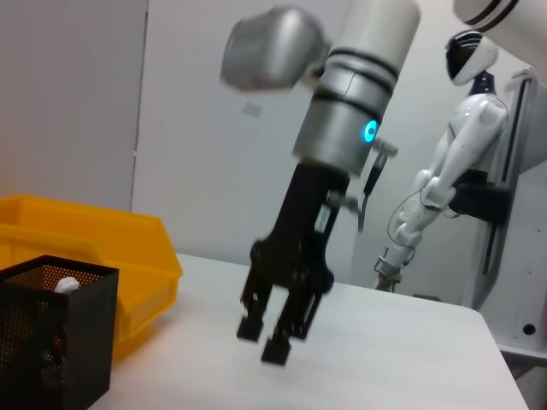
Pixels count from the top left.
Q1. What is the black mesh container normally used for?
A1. It is normally used for holding small items such as pens.

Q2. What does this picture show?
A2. A robot arm with a black gripper reaches over a white table, with a yellow bin and a black mesh container on the left and another robot arm in the background.

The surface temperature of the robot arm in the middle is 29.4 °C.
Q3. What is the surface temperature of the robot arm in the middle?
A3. The surface temperature of the robot arm in the middle is 29.4 °C.

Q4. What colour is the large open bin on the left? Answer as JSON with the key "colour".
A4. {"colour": "yellow"}

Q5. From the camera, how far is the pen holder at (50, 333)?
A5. Looks like 37.8 cm.

